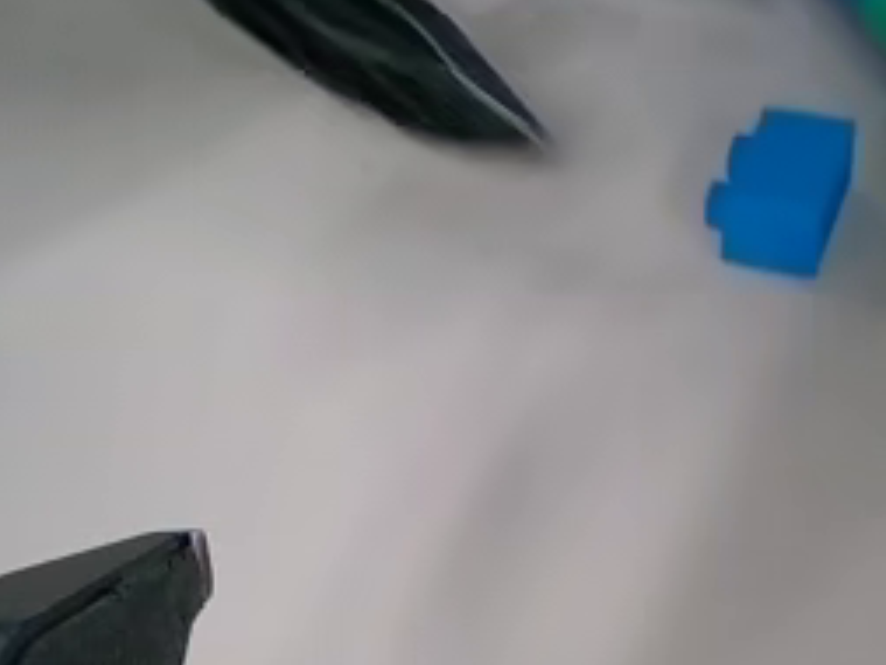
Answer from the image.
Looking at the gripper camera image, is the blue block at pixel x=775, y=208 narrower than 1.9 inches? Write 1 for yes and 0 for no.
=> 1
Centring the blue block at pixel x=775, y=208 horizontally in the frame: does it need to travel right or left?
=> left
